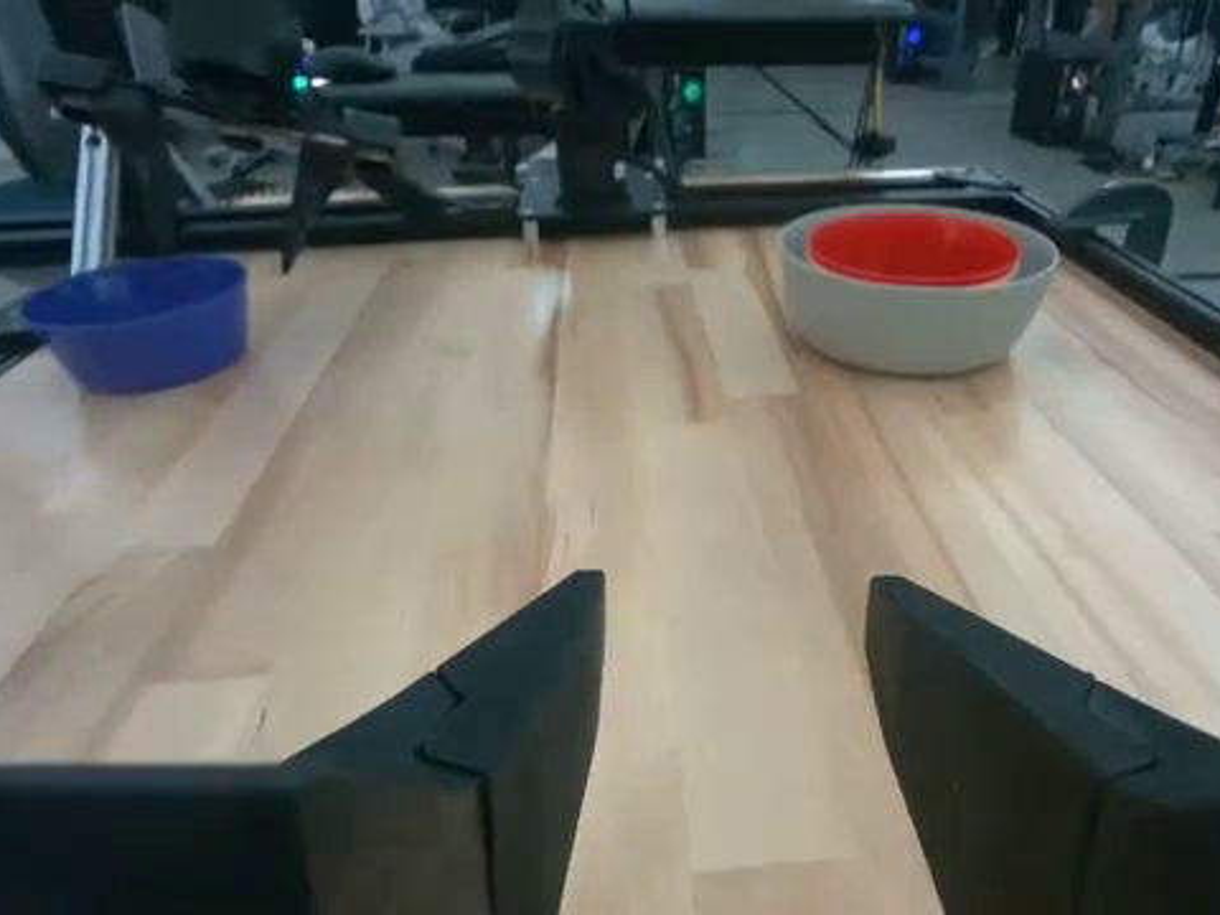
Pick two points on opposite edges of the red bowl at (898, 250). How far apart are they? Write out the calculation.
Physical size ≈ 12.4 cm
Edges: (809, 249), (1020, 249)
Size in the image = 1020 − 809 = 211 px
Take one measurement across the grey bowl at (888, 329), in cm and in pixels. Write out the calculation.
Physical size ≈ 14.3 cm
Edges: (784, 291), (1045, 291)
Size in the image = 1045 − 784 = 261 px
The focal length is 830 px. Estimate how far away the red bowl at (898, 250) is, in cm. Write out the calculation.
Distance from the camera = focal length × physical size ÷ size in the image = 830 × 12.4 ÷ 211 = 48.8 cm
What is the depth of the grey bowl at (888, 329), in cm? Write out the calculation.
Distance from the camera = focal length × physical size ÷ size in the image = 830 × 14.3 ÷ 261 = 45.5 cm
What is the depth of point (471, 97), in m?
1.007
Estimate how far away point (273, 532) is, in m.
0.353
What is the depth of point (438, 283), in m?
0.607
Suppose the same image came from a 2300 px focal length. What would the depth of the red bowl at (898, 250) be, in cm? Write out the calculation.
Distance from the camera = focal length × physical size ÷ size in the image = 2300 × 12.4 ÷ 211 = 135.2 cm
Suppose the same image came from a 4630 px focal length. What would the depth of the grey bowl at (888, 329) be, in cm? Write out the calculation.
Distance from the camera = focal length × physical size ÷ size in the image = 4630 × 14.3 ÷ 261 = 253.7 cm
